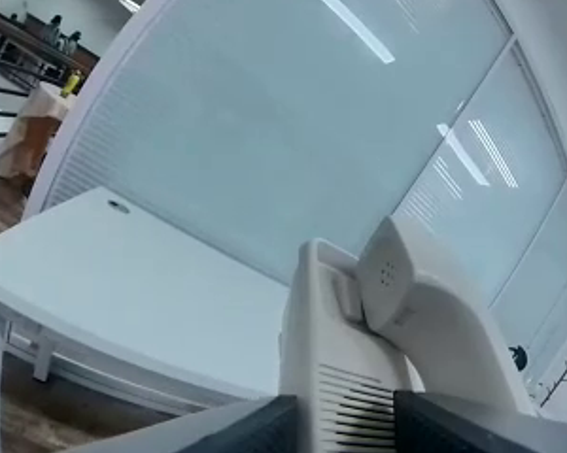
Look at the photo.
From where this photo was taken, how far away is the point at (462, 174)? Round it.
It's 110 cm away.

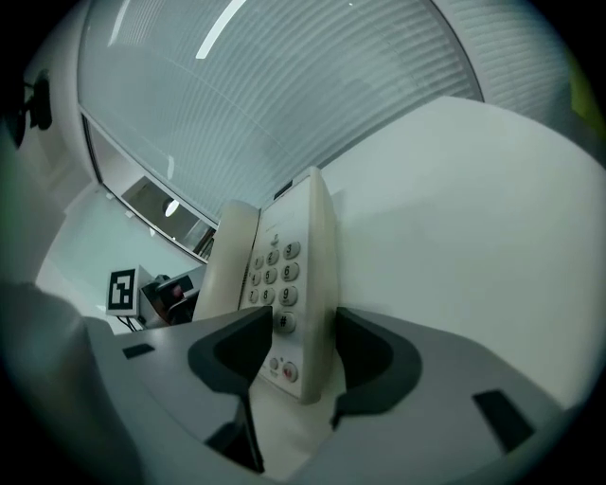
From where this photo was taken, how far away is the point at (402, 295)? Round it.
It's 8 cm away.

